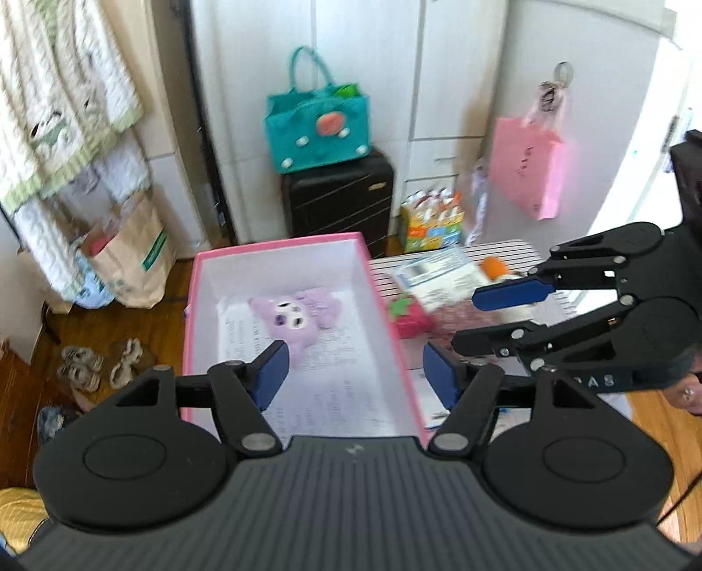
Range to the pink box seen at (192, 316) in inches?
Answer: 12.1 inches.
In three-dimensional space, how far apart are the booklet seen at (438, 274) and the red strawberry plush seen at (407, 314) in inches?
Answer: 4.0 inches.
Report the point-to-point distance between the purple plush toy seen at (294, 311) and the orange soft toy seen at (493, 265). (in inches)
Answer: 11.8 inches.
Assess if the striped table seen at (518, 250) is at a larger distance from the camera than the paper bag seen at (131, 259).
Answer: No.
Farther one, the spot at (469, 427) or the booklet seen at (438, 274)?
Answer: The booklet seen at (438, 274).
How distant is the paper bag seen at (131, 259) from the teal bag seen at (317, 128) in inches?
Answer: 27.6 inches.
How much depth separates the red strawberry plush seen at (407, 314) from the teal bag seen at (317, 128) in inches?
Answer: 16.0 inches.
Along the viewing direction, how far away is the purple plush toy seen at (294, 311) in inches?
Answer: 15.3 inches.
